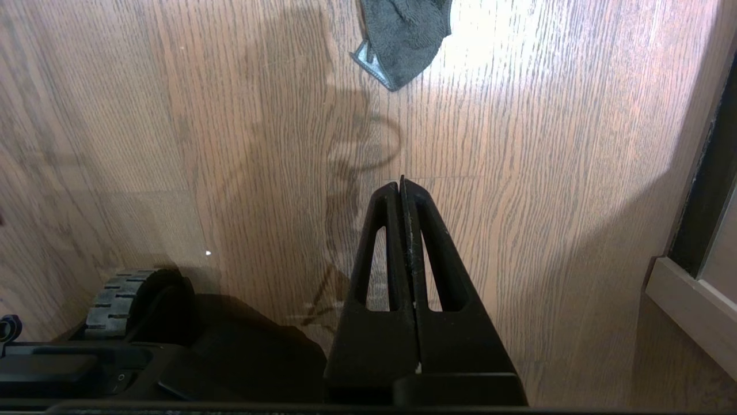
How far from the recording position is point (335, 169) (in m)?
0.465

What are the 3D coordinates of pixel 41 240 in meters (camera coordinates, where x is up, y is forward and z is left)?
(-0.054, 0.523, 0.464)

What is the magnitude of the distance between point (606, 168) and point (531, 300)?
0.208 meters

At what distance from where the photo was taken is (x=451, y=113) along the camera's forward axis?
0.434 meters

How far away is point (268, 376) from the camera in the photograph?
449mm

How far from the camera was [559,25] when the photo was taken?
394mm

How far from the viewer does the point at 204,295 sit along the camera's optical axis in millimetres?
548

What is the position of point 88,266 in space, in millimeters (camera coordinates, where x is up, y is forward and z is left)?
(-92, 537, 408)

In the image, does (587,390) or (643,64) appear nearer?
(643,64)

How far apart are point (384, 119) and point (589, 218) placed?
0.974 feet

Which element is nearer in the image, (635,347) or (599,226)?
(599,226)

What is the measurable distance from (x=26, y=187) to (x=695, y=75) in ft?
2.734

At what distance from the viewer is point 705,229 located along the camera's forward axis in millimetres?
431

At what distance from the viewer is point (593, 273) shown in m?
0.515

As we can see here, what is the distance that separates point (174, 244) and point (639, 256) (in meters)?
0.642

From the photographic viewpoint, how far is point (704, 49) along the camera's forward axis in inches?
15.78

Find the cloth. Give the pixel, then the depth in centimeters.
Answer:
(403, 34), 35.9 centimeters

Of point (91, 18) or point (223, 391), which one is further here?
point (91, 18)
